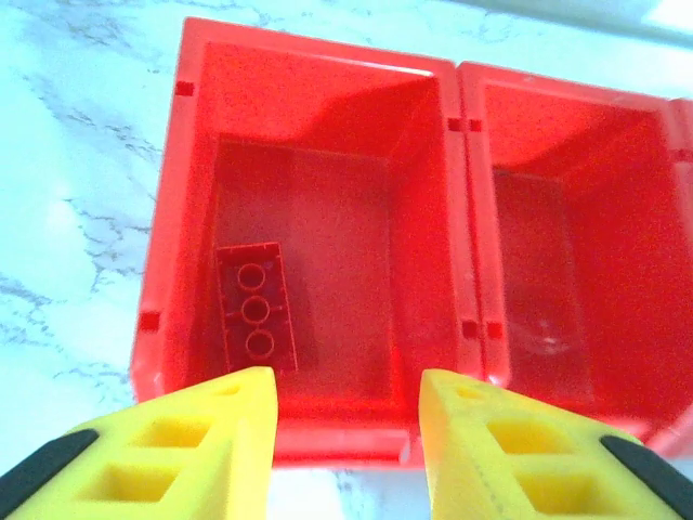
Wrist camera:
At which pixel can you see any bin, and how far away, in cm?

x=315, y=102, 20.7 cm

